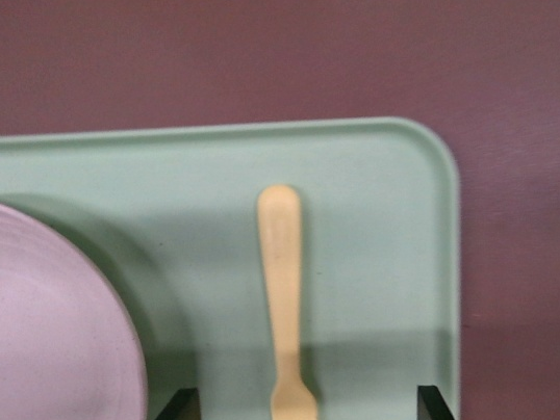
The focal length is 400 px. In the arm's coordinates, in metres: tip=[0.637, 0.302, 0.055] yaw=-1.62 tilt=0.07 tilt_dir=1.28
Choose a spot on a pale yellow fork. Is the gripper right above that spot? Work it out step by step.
Pale yellow fork: pixel (283, 311)
Going straight down, the gripper lands at: (321, 351)
Offset right in the picture ≈ -0.019 m
Offset up in the picture ≈ 0.023 m
Picture right, in the arm's axes = (cos(yaw), sin(yaw)) = (cos(-1.62), sin(-1.62)) = (-0.049, -0.999)
Picture up, in the arm's axes = (-sin(yaw), cos(yaw)) = (0.999, -0.049)
Move = offset right * picture right + offset up * picture up = -0.019 * (-0.049, -0.999) + 0.023 * (0.999, -0.049) = (0.024, 0.018) m
Goal = tip + move = (0.637, 0.302) + (0.024, 0.018) = (0.661, 0.320) m
Length of the move = sqrt(0.024^2 + 0.018^2) = 0.030 m
Lined up (within 0.02 m)? 0.030 >= 0.02, so no
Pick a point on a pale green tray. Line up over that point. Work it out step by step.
Pale green tray: pixel (375, 260)
Going straight down, the gripper lands at: (321, 351)
Offset right in the picture ≈ 0.029 m
Offset up in the picture ≈ 0.049 m
Picture right, in the arm's axes = (cos(yaw), sin(yaw)) = (cos(-1.62), sin(-1.62)) = (-0.049, -0.999)
Picture up, in the arm's axes = (-sin(yaw), cos(yaw)) = (0.999, -0.049)
Move = offset right * picture right + offset up * picture up = 0.029 * (-0.049, -0.999) + 0.049 * (0.999, -0.049) = (0.048, -0.031) m
Goal = tip + move = (0.637, 0.302) + (0.048, -0.031) = (0.685, 0.271) m
Length of the move = sqrt(0.048^2 + (-0.031)^2) = 0.057 m
Lined up before the move (within 0.02 m)? 0.057 >= 0.02, so no
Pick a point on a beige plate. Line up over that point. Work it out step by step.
Beige plate: pixel (52, 353)
Going straight down, the gripper lands at: (321, 351)
Offset right in the picture ≈ -0.149 m
Offset up in the picture ≈ -0.001 m
Picture right, in the arm's axes = (cos(yaw), sin(yaw)) = (cos(-1.62), sin(-1.62)) = (-0.049, -0.999)
Picture up, in the arm's axes = (-sin(yaw), cos(yaw)) = (0.999, -0.049)
Move = offset right * picture right + offset up * picture up = -0.149 * (-0.049, -0.999) + (-0.001) * (0.999, -0.049) = (0.006, 0.149) m
Goal = tip + move = (0.637, 0.302) + (0.006, 0.149) = (0.643, 0.451) m
Length of the move = sqrt(0.006^2 + 0.149^2) = 0.149 m
Lined up before the move (within 0.02 m)? 0.149 >= 0.02, so no
